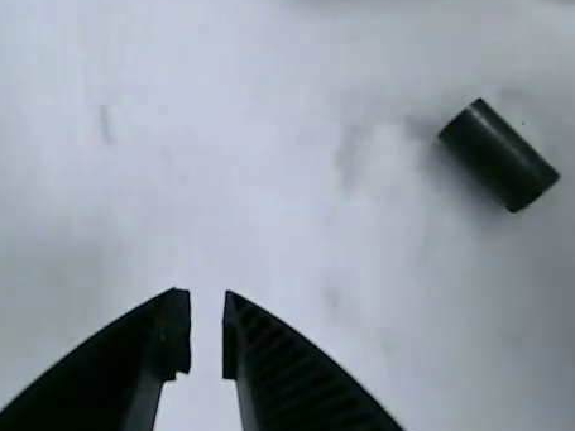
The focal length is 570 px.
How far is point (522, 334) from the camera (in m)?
0.181
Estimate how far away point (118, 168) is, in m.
0.215
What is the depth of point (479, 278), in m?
0.185
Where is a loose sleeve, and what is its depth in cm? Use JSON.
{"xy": [499, 154], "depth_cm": 17.3}
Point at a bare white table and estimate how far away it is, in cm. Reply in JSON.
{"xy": [4, 111], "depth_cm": 22.8}
